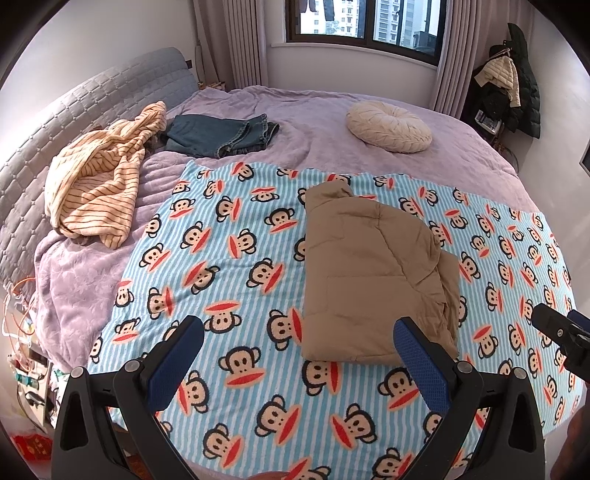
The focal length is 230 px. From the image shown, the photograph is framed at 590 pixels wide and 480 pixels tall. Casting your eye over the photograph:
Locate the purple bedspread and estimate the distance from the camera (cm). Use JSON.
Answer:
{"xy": [317, 111], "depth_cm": 102.8}

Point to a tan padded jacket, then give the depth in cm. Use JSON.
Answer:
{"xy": [372, 273], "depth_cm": 35.4}

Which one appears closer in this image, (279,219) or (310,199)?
(310,199)

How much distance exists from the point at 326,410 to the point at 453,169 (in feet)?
3.03

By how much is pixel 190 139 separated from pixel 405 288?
93.4 cm

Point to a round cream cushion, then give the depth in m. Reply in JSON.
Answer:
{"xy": [389, 127], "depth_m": 0.706}

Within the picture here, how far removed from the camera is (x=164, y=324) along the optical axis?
0.40m

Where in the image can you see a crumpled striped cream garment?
[100, 177]

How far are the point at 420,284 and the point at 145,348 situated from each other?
21.58 inches

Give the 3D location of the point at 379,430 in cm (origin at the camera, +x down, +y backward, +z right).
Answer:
(29.6, -27.1, 13.6)

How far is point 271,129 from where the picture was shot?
84.0 cm

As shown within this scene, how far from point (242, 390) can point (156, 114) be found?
1.01 metres

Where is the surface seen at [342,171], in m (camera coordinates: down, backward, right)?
(-0.259, -0.693, 0.149)

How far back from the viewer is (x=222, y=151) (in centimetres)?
79.1

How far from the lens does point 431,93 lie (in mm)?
1340

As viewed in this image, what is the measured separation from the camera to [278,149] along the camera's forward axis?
0.79 metres

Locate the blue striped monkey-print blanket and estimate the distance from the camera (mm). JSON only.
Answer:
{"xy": [229, 266], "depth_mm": 491}

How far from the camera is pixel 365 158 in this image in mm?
739

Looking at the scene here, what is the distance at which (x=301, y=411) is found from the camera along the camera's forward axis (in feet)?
1.02

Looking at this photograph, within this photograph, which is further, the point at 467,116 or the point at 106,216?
the point at 467,116

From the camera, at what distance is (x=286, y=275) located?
0.48 meters
